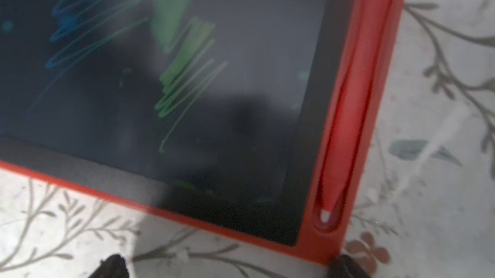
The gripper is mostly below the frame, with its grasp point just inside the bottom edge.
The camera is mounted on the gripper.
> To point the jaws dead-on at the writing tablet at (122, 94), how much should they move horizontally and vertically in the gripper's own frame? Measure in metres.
Move the gripper 0.040 m to the left and 0.049 m up.
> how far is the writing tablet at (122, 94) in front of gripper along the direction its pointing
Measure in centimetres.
Around 2.9 cm forward.
